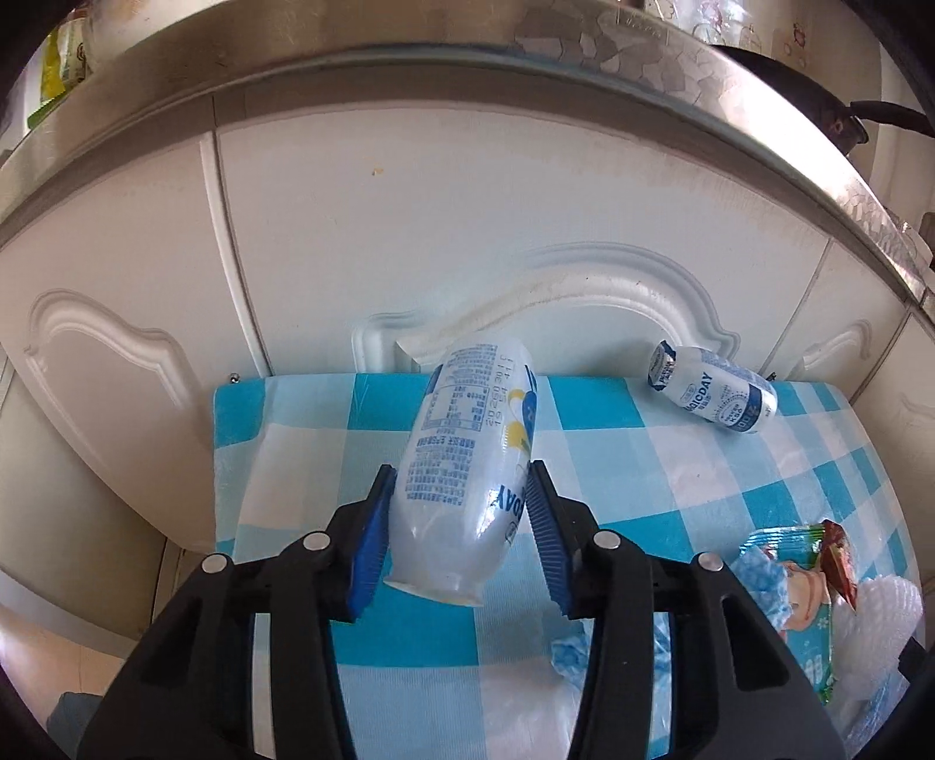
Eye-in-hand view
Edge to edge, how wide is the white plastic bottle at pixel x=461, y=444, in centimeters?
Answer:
About 3.9 cm across.
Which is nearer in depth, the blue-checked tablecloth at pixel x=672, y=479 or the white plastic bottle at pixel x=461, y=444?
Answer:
The white plastic bottle is nearer.
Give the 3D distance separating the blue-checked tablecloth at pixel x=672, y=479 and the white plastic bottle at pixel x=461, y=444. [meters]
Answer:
approx 0.139 m
